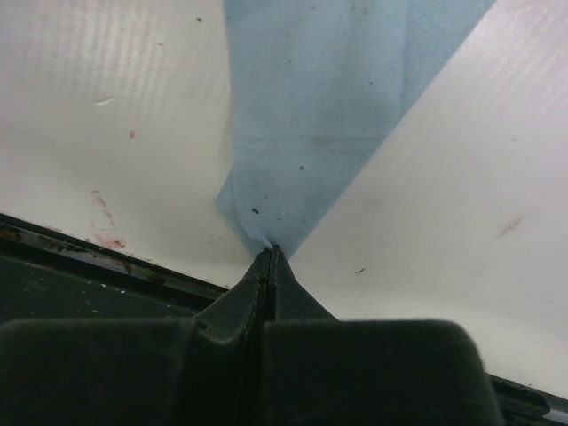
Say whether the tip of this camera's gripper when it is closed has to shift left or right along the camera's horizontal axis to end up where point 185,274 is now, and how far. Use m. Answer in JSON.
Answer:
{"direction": "left", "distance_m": 0.039}

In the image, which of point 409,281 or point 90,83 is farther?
point 409,281

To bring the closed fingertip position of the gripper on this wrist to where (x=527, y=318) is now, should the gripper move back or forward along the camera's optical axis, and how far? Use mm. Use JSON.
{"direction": "forward", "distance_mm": 29}

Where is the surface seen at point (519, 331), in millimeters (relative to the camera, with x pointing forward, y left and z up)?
(184, -125, -62)

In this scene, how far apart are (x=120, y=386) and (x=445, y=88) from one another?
122mm

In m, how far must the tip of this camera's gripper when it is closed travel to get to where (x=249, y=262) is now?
0.011

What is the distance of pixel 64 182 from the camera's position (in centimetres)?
12.9

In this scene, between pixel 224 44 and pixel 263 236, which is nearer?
pixel 224 44

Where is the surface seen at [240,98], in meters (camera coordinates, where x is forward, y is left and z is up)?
(0.114, 0.015, 0.038)

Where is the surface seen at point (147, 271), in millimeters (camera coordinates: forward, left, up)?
(155, 62, -25)

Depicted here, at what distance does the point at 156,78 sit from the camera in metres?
0.110

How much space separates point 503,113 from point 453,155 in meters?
0.021

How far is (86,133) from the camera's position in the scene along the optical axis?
0.119 meters

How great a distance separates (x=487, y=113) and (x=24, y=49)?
5.91 inches

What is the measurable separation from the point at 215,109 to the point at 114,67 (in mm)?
33

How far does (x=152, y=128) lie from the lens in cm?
11.8

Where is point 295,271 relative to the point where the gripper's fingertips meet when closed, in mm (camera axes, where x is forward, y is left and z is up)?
(7, -10, -5)

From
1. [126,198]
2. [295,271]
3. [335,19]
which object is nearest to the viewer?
[335,19]

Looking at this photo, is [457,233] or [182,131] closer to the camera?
[182,131]

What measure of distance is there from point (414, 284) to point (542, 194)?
0.209 feet

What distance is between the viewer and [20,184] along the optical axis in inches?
5.05

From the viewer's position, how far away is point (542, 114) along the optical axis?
0.120m

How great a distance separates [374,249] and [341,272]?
1.8 cm

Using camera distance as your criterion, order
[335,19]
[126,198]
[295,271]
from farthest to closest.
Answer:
[295,271], [126,198], [335,19]

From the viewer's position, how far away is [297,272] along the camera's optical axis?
0.513 ft

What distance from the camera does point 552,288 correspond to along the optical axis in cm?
16.7

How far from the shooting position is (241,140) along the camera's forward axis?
0.122 metres
